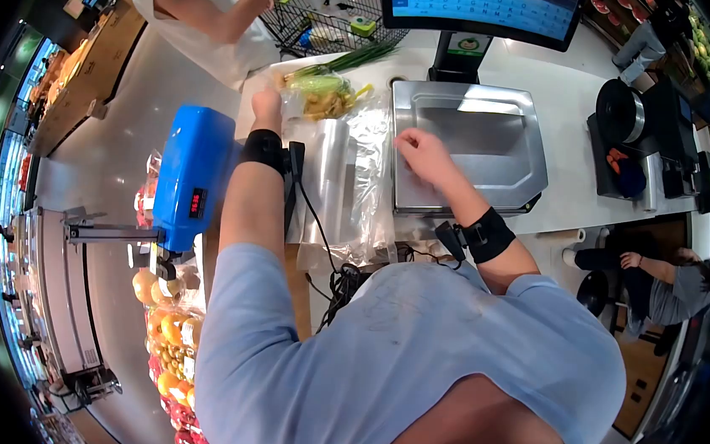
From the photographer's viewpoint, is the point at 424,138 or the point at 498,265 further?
the point at 424,138

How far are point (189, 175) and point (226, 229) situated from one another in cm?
13.6

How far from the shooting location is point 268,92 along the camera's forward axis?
18.28 inches

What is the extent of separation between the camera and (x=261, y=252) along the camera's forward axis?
10.96 inches

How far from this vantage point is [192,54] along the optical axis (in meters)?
0.572

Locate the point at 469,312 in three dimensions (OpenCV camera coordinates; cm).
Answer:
(13.2, 10.6, 26.8)

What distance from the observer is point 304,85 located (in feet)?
2.134

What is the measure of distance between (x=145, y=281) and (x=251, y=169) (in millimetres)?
556

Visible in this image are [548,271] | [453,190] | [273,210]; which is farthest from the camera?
[548,271]

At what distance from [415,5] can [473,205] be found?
0.345 metres

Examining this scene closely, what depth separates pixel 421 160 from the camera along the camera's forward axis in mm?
395

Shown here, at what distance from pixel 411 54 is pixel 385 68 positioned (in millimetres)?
101

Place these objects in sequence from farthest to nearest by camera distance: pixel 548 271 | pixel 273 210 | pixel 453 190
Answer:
pixel 548 271 > pixel 453 190 > pixel 273 210

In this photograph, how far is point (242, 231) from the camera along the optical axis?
299 mm

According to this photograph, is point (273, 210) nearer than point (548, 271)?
Yes

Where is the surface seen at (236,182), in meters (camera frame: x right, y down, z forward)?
(-0.165, -0.053, 0.333)

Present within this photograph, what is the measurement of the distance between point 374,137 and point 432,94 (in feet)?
0.681

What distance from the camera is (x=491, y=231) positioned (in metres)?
0.363

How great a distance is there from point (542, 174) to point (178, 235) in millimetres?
731

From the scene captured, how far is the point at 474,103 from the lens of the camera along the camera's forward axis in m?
0.513

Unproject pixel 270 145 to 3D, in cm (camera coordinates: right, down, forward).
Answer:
(-13.4, -12.0, 38.6)

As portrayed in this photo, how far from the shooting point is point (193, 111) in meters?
0.338
